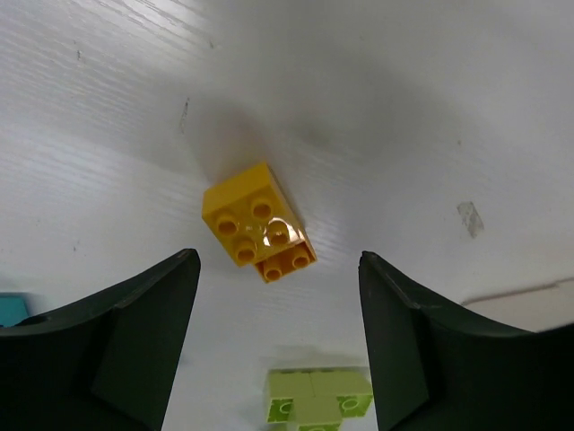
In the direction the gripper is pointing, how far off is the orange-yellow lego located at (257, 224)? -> 0.9 centimetres
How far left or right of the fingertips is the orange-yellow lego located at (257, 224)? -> Left by 0.6 centimetres
